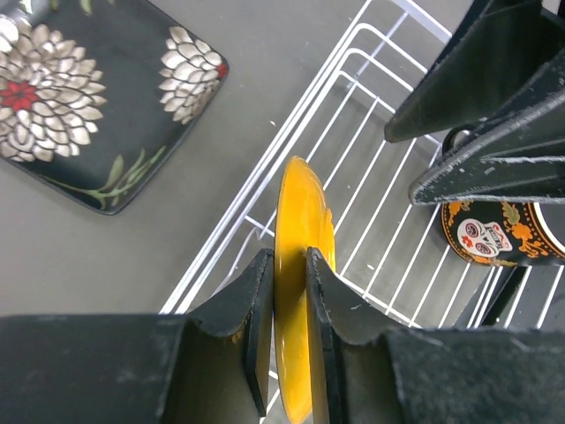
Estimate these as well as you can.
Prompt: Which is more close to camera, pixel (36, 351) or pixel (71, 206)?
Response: pixel (36, 351)

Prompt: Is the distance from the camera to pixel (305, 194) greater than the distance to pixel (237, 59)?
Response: no

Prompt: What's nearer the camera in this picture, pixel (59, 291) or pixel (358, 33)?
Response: pixel (59, 291)

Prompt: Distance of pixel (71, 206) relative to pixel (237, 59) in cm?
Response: approximately 22.0cm

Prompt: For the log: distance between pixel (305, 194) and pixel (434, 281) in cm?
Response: approximately 28.9cm

